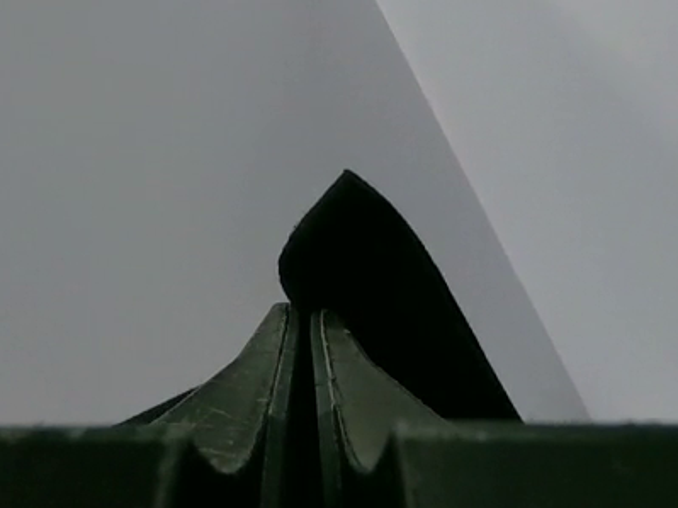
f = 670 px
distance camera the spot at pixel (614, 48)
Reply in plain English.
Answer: It's roughly 0.525m from the lens.
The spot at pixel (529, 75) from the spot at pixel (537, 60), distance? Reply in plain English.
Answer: Just about 0.028m.
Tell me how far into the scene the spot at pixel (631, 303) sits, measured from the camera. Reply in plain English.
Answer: 0.734m.
